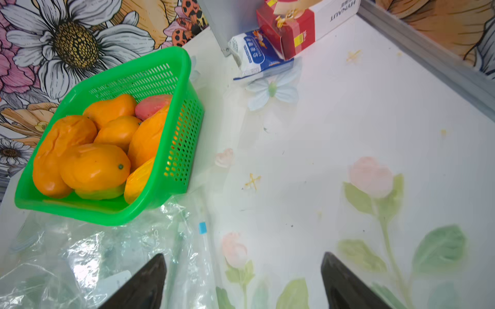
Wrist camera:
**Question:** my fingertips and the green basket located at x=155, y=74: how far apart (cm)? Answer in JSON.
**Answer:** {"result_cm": 35.4}

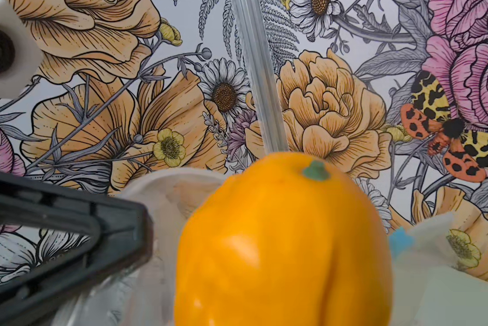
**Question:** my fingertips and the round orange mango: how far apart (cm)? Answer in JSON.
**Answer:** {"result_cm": 4.5}

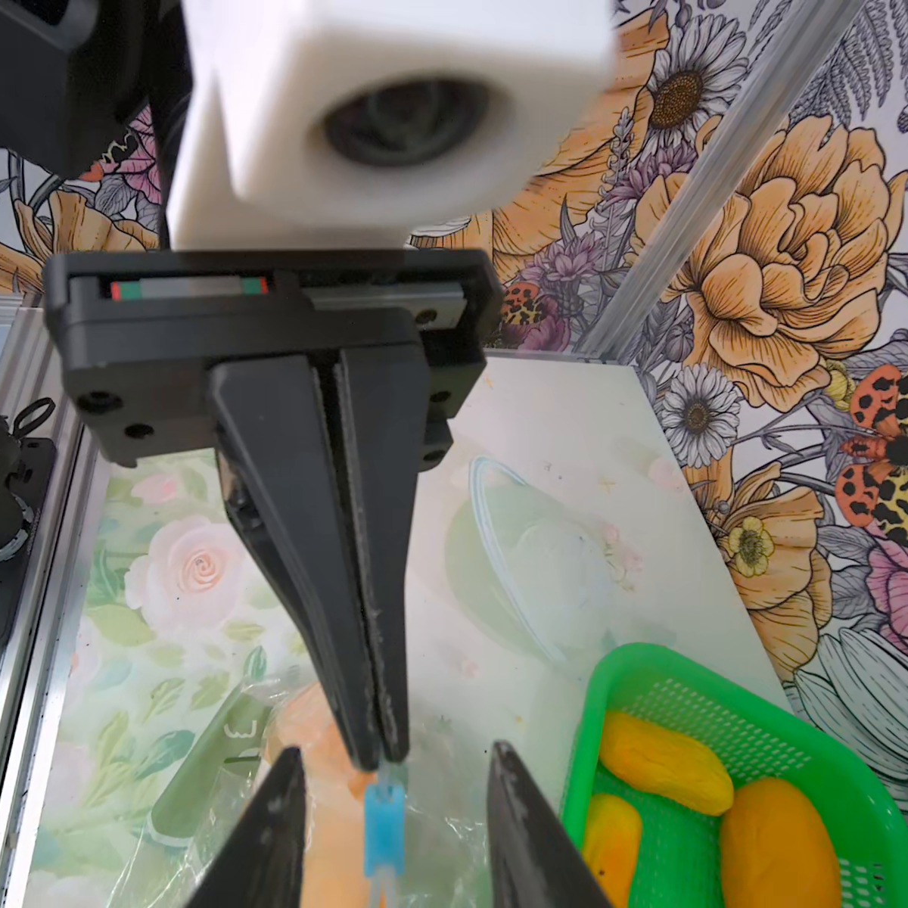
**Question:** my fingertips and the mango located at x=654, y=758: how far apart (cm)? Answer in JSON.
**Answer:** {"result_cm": 43.8}

